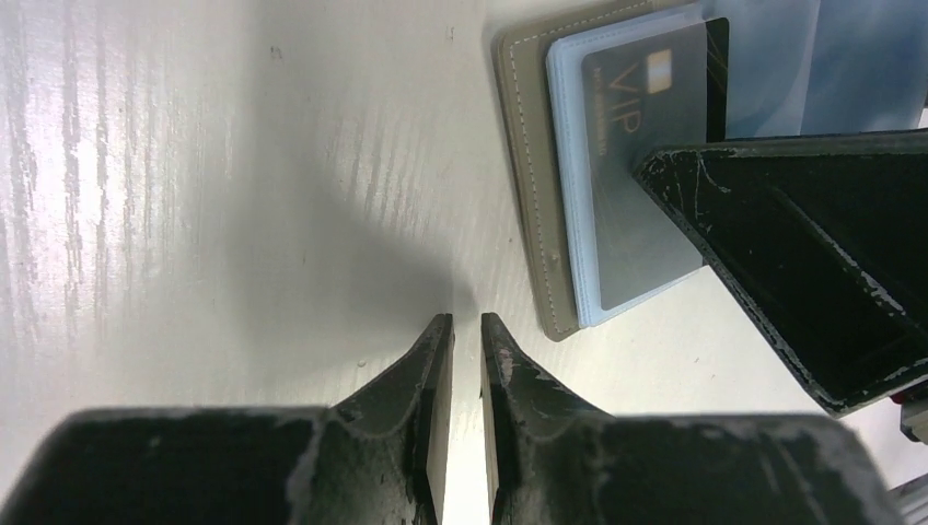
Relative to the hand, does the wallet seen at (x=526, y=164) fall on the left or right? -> right
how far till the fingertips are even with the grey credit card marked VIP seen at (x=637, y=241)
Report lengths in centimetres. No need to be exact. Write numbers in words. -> three centimetres
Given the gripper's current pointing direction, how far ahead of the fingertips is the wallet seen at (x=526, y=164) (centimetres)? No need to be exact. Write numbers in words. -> three centimetres
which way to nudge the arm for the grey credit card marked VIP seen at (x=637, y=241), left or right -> right
